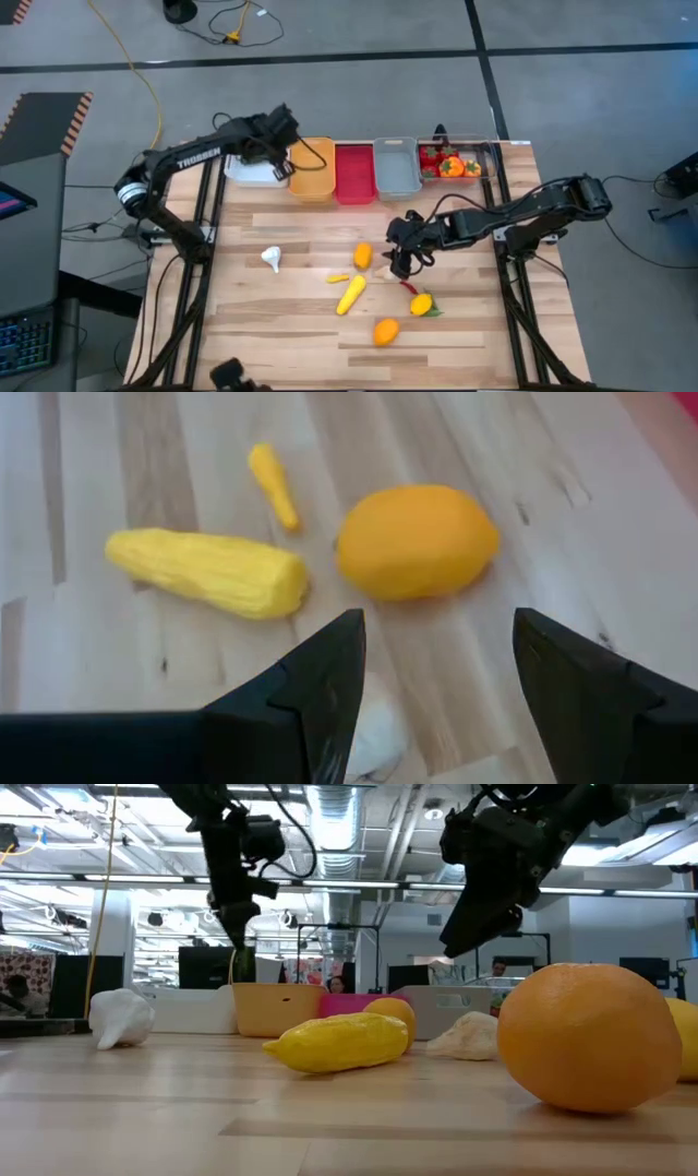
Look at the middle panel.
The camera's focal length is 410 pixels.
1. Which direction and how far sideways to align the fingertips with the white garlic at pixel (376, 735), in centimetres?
2.1cm left
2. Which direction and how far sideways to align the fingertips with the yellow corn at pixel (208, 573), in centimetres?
10.6cm left
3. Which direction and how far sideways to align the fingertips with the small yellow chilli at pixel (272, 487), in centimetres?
8.6cm left
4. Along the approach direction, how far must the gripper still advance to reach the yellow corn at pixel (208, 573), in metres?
0.089m
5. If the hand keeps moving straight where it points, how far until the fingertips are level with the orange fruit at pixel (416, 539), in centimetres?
7.2cm
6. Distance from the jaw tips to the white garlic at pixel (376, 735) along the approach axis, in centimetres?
3.3cm
